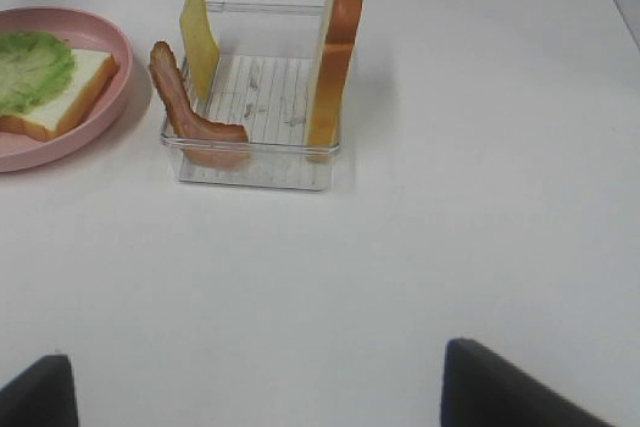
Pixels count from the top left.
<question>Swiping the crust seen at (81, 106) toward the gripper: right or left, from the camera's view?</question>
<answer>Right.</answer>
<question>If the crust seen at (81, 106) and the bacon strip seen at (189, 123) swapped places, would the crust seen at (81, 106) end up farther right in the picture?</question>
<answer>Yes.</answer>
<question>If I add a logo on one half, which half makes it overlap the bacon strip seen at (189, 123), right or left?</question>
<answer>Left.</answer>
